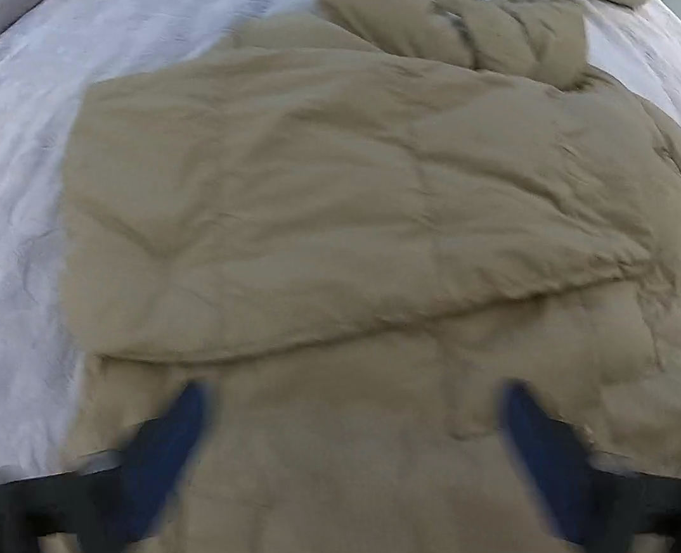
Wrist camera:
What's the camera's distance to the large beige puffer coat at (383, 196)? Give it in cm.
~18.4 centimeters
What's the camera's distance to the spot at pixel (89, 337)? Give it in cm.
~15.0 centimeters
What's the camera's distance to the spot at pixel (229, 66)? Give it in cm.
~19.5 centimeters
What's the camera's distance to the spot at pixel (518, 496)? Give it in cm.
~14.7 centimeters
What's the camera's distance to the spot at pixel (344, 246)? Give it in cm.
~18.1 centimeters
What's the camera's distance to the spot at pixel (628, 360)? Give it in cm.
~17.4 centimeters
